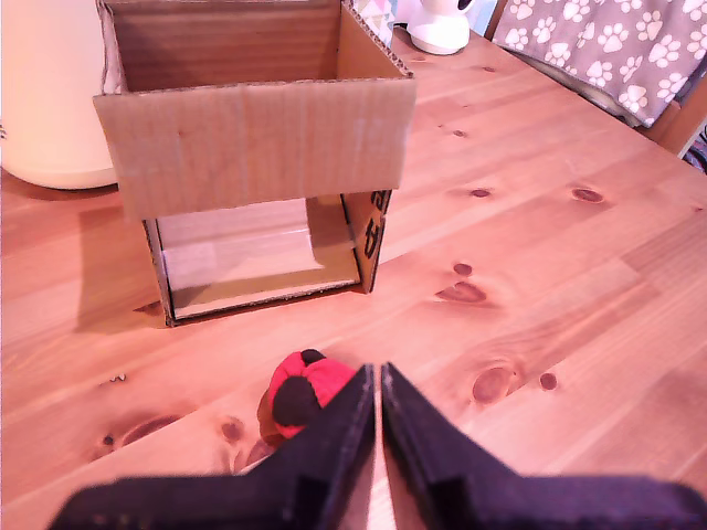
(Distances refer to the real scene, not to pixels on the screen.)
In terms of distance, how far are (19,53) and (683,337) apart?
51.8 centimetres

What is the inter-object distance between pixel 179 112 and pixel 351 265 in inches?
7.66

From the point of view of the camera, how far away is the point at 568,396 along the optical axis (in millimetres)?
344

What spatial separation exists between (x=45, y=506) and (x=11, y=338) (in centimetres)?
12.6

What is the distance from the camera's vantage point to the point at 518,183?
0.519 metres

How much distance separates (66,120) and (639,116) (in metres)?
0.610

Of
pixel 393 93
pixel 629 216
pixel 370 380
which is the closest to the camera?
pixel 370 380

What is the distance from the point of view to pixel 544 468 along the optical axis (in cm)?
30.7

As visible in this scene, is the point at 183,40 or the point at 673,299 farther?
the point at 673,299

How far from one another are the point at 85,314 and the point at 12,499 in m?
0.129

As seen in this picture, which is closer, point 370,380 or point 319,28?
point 370,380

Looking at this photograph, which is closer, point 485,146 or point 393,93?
point 393,93

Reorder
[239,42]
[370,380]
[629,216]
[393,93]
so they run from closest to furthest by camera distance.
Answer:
[370,380] < [393,93] < [239,42] < [629,216]

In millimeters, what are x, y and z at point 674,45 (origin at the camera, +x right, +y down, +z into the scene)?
(353, -249, 554)

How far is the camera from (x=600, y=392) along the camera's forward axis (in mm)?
349

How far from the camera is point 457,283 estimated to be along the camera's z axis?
1.349ft

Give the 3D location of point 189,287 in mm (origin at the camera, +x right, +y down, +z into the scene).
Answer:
(-121, 13, 360)

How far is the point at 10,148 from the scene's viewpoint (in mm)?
389

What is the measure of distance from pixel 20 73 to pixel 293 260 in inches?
8.81

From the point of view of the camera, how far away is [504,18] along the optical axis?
71.7 centimetres

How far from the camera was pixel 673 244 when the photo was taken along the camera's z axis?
1.538 ft

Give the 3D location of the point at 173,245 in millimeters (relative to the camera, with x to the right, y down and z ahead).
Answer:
(-136, -18, 371)

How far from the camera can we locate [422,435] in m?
0.089
